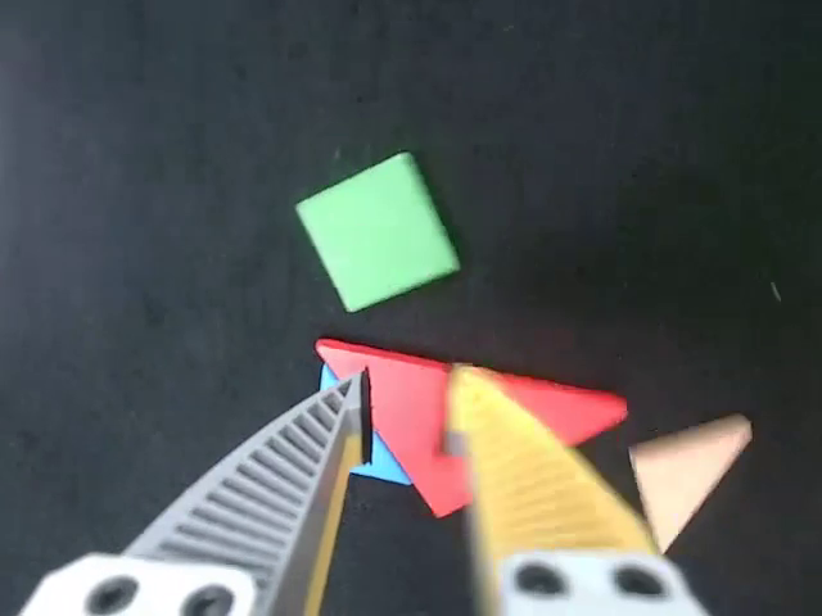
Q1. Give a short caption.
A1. Gripper above colorful shapes on a dark surface

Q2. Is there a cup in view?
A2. No, there is no cup in view.

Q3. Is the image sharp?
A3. No, it is somewhat blurry, especially around the gripper finger on the right.

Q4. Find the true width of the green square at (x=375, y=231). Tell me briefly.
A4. The true width of the green square at (x=375, y=231) is 0.037 meters.

